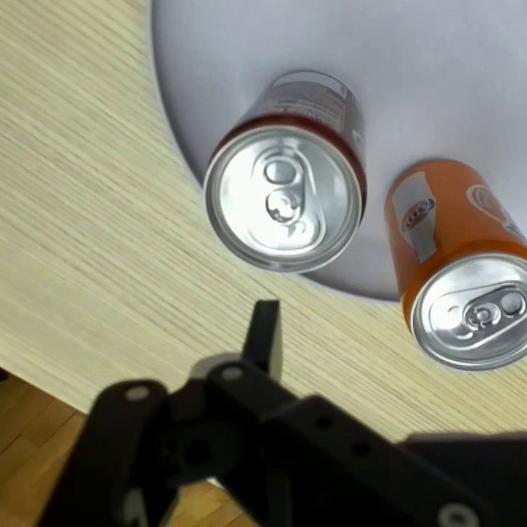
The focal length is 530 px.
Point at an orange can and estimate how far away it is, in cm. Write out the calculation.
Pixel: (454, 211)
Edges: (401, 308), (515, 226)
Apparent span = √((515 - 401)² + (308 - 226)²) = 140 px
True span ≈ 5.5 cm
Distance = focal length · true span / apparent span = 530 · 5.5 / 140 = 20.8 cm
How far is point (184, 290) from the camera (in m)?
0.32
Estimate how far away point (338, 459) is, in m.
0.08
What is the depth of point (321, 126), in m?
0.18
